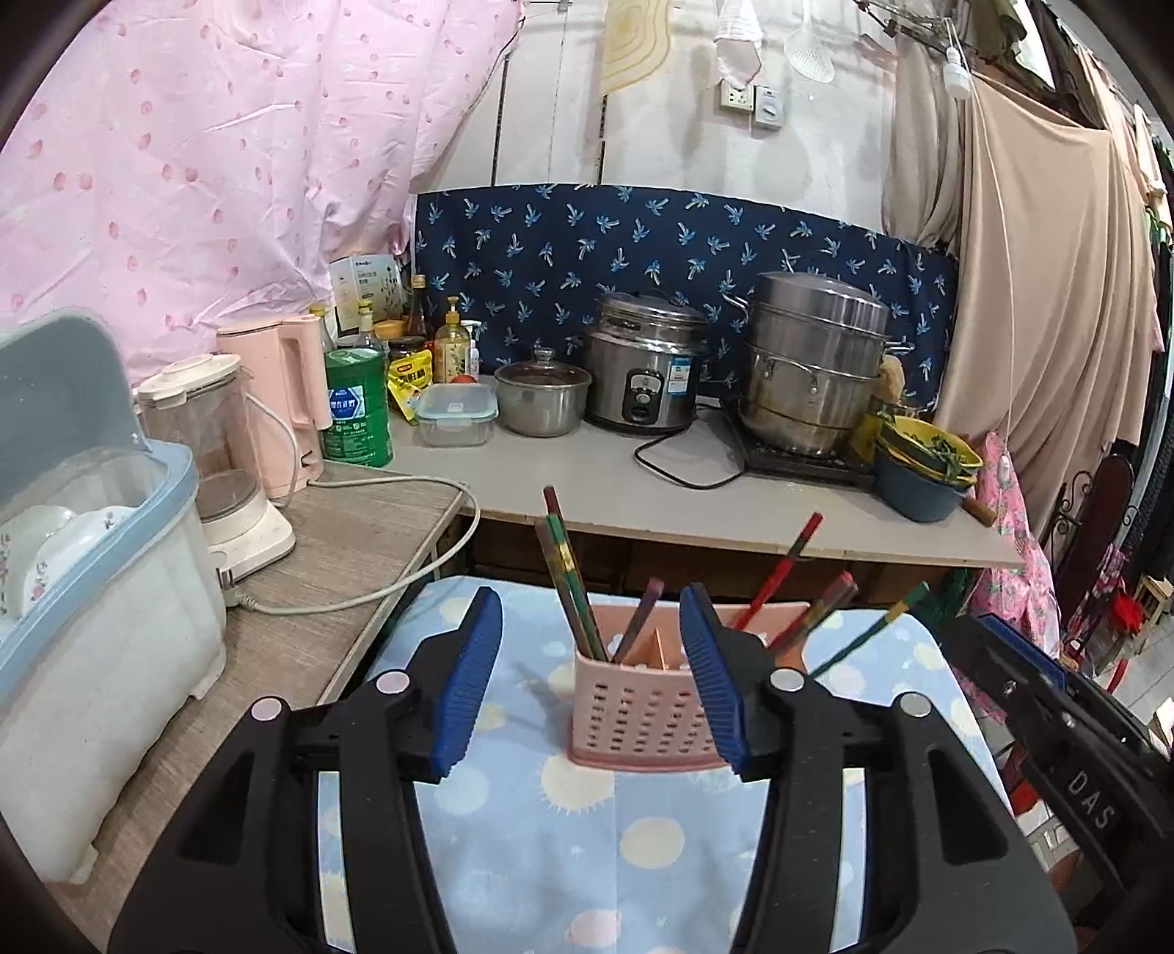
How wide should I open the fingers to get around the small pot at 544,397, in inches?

around 6.9 in

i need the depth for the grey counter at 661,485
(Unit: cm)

around 72.5 cm

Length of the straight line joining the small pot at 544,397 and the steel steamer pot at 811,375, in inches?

around 18.9 in

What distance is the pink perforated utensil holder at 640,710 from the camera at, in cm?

around 28.9 cm

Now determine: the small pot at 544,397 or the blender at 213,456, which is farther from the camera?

the small pot

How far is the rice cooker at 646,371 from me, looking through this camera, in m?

around 0.825 m

